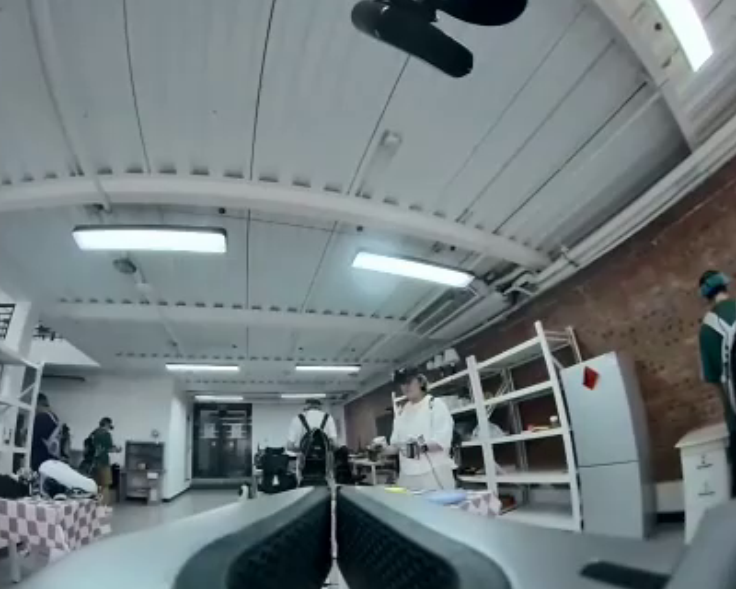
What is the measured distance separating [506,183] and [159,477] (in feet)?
20.295

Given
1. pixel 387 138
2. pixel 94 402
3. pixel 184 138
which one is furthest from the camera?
pixel 94 402

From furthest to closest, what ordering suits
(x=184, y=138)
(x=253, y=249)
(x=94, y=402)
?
(x=94, y=402) > (x=253, y=249) > (x=184, y=138)

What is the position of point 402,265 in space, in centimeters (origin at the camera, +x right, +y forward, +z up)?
(31.9, 264.2, 26.9)

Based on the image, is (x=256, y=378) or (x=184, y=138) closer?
(x=184, y=138)

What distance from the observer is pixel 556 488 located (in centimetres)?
211.1

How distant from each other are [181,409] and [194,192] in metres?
4.300

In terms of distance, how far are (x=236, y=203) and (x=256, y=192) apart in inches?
6.45

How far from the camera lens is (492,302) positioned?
3675 mm

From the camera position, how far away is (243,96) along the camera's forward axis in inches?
55.98

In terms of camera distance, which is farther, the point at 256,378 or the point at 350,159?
the point at 256,378

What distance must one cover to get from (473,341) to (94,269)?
495.1 cm

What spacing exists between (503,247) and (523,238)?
0.414m

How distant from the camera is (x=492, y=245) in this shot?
2.824 meters

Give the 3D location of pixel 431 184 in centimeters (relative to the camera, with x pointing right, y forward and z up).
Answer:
(54.0, 234.6, 93.0)

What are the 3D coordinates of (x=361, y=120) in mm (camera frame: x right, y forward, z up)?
(-18, 1751, 1152)

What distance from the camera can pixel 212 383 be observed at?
14.493 ft

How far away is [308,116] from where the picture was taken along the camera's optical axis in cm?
165.1

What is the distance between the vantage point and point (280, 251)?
275.5cm

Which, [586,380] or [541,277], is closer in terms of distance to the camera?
[586,380]

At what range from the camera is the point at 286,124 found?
1.663 meters

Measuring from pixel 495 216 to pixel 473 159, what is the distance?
0.811 m

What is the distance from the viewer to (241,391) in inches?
175.38
